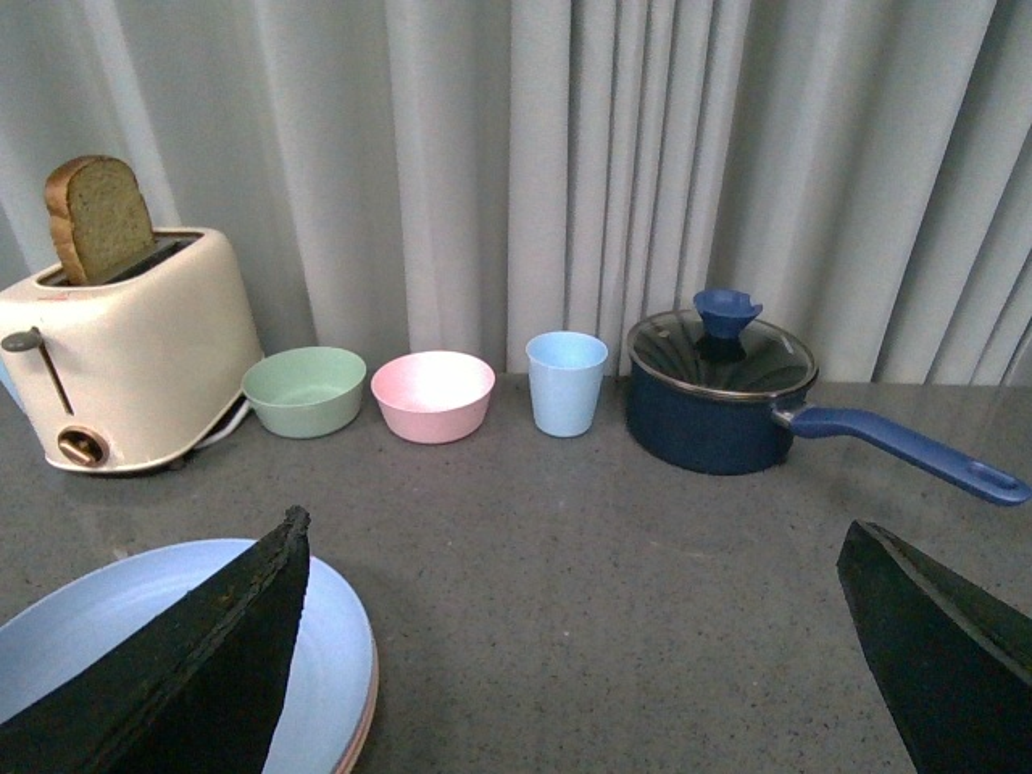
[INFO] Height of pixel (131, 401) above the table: 80 mm.
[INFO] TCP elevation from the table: 270 mm.
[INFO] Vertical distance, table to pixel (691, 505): 0 mm.
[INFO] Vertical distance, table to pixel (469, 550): 0 mm.
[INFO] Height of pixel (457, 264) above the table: 132 mm.
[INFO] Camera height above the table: 339 mm.
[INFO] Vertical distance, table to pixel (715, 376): 87 mm.
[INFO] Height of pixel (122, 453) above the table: 35 mm.
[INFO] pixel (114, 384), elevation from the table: 97 mm.
